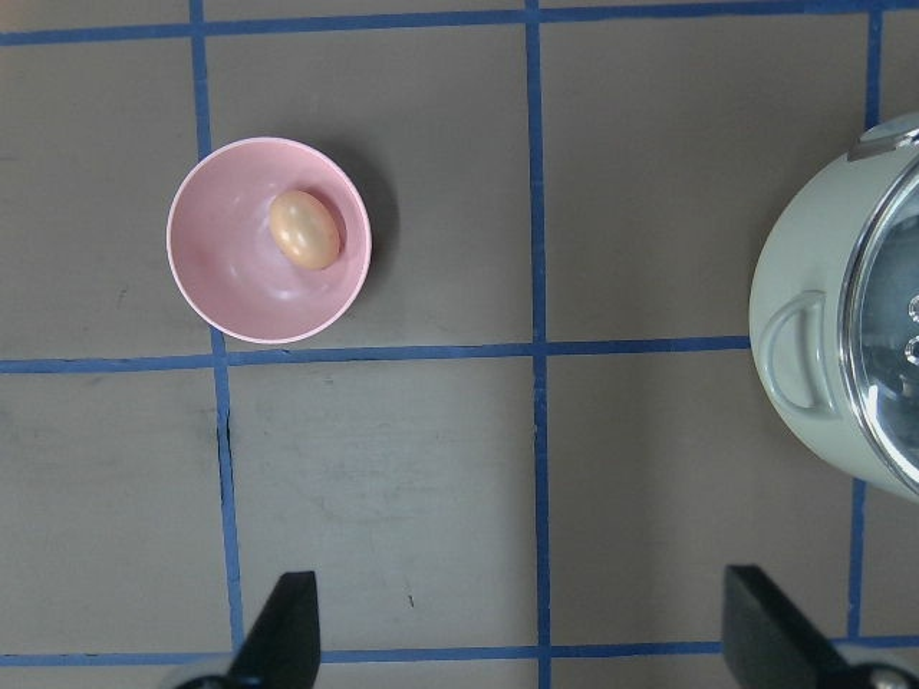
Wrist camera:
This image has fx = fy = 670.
2 centimetres: is the tan egg wider than that?
Answer: yes
Tell me the actual length of the tan egg. Say it as you would aloud.
Answer: six centimetres
Let me know the depth of the small pink bowl. Say it as you would aloud.
Answer: forty-eight centimetres
Can you estimate how far the tan egg @ 302,223 is from the small pink bowl @ 234,276? Say it as you would aloud.
Answer: seven centimetres
